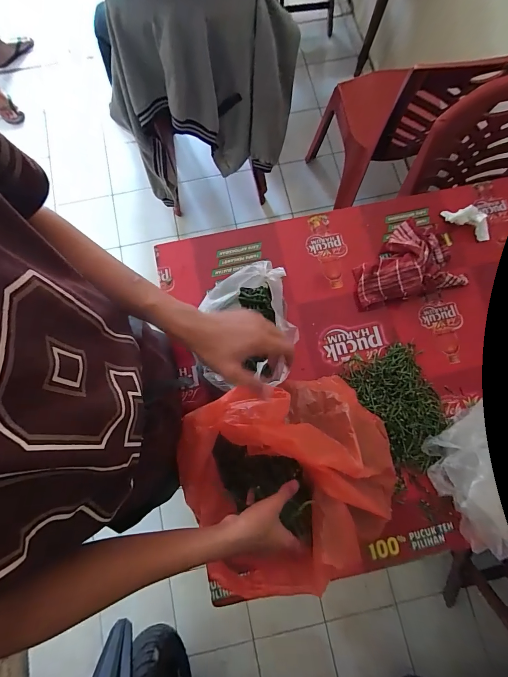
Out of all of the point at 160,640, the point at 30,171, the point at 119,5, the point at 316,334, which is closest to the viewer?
the point at 30,171

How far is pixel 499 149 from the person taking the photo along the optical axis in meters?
0.899

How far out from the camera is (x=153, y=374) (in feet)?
1.448

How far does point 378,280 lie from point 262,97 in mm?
840

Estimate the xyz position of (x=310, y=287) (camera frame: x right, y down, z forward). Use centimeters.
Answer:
(13.7, -12.4, 76.4)

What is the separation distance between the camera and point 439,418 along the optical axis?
0.699 meters

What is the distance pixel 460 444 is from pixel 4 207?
31.16 inches

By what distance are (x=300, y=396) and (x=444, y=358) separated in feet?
1.230

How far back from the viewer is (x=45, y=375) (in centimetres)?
24.1

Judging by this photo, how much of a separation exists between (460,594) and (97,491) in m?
1.667

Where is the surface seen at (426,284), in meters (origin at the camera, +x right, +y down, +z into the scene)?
(0.390, -0.122, 0.710)

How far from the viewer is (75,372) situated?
0.274m

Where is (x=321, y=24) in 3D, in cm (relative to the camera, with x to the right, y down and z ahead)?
(38.7, -179.9, 179.8)

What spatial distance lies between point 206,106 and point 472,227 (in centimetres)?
92.5

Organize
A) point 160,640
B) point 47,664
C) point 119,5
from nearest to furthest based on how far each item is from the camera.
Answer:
1. point 119,5
2. point 160,640
3. point 47,664

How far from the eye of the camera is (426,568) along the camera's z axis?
1.304m

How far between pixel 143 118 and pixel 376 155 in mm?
840

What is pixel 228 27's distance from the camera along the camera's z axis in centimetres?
81.9

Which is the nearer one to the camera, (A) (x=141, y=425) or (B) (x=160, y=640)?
(A) (x=141, y=425)

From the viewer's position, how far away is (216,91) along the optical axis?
1.024 meters

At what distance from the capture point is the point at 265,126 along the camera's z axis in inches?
46.38

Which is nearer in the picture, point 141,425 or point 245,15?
point 141,425

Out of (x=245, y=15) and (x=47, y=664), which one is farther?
(x=47, y=664)
